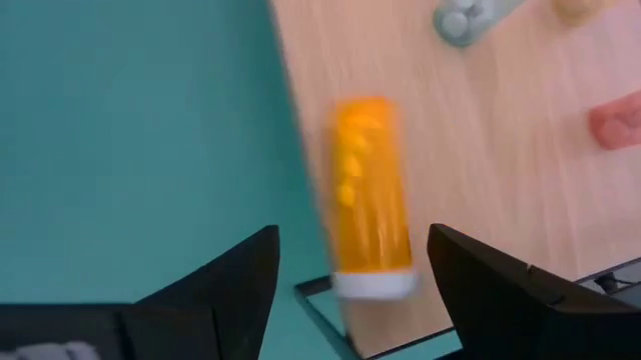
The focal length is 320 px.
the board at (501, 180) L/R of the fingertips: right
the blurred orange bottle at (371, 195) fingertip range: 1.5 cm
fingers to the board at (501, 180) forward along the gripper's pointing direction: 3.1 cm
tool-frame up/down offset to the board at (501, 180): 0.8 cm up
